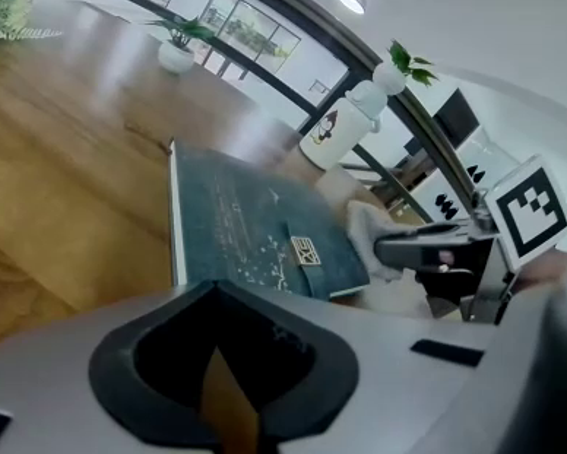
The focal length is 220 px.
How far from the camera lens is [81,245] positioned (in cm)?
8.1

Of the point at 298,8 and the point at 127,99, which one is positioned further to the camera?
the point at 298,8

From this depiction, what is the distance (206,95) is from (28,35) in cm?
26.8

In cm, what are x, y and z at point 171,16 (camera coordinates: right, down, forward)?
(-26.5, -56.7, 37.2)

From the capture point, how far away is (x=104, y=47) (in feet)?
0.561

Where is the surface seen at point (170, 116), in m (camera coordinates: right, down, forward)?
(-0.116, -0.117, 0.192)

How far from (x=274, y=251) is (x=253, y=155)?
6.02 inches

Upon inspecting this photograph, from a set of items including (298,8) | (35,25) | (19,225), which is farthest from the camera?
(298,8)

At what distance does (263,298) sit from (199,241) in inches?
2.01

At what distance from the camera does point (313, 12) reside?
404 millimetres

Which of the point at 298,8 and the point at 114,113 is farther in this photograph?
the point at 298,8

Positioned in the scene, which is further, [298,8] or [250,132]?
[298,8]

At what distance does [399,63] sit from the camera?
12.31 inches

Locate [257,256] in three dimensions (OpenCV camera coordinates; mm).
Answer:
(-17, 20, 152)

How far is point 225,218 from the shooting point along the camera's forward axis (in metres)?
0.149

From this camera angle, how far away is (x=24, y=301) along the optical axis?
0.170ft

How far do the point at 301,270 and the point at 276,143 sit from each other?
9.77 inches

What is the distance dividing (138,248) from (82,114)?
0.125m

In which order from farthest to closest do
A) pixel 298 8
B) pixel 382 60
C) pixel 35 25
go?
pixel 382 60, pixel 298 8, pixel 35 25

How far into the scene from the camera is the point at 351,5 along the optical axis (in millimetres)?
2438

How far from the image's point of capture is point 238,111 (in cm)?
33.7

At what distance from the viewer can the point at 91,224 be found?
9.0 centimetres

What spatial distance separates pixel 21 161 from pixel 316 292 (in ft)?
0.711
